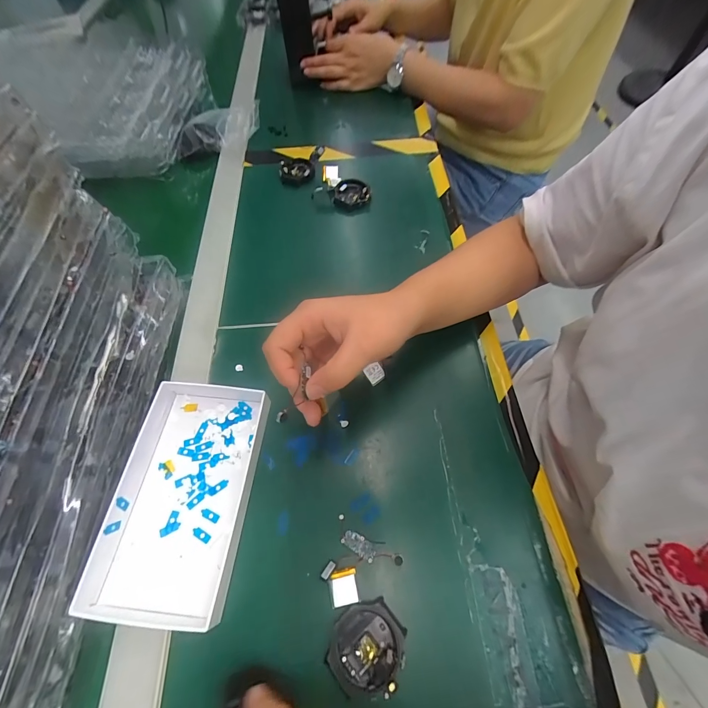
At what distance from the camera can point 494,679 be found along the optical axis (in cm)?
22.7

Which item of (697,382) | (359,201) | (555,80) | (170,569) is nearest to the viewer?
(697,382)

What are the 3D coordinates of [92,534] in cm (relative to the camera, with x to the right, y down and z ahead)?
(-20.4, 14.1, 26.0)

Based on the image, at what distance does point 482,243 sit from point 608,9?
436 mm

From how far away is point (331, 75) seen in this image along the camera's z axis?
0.581m

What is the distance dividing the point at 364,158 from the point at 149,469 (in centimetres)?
49.1

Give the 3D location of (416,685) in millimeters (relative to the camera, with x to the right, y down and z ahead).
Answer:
(46, 244, 246)

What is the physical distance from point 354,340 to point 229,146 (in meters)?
0.456

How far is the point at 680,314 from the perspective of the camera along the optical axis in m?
0.201

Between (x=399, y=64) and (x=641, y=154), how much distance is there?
1.615ft

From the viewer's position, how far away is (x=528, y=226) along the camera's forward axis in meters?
0.316

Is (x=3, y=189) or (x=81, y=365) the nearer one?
(x=3, y=189)

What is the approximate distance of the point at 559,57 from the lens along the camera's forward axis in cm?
47.5

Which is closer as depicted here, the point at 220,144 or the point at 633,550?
the point at 633,550

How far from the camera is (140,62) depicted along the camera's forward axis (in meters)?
0.541

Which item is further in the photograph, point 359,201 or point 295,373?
point 359,201

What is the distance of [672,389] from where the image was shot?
210 millimetres

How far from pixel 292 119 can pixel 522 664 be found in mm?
736

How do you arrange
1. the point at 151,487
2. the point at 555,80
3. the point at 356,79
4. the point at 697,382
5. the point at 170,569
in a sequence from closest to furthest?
1. the point at 697,382
2. the point at 170,569
3. the point at 151,487
4. the point at 555,80
5. the point at 356,79

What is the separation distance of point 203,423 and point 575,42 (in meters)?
0.698

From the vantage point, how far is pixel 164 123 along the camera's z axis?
491mm

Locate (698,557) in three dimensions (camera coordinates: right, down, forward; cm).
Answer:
(18.7, 11.1, 18.1)

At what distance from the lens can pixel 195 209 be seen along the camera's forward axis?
57.6cm
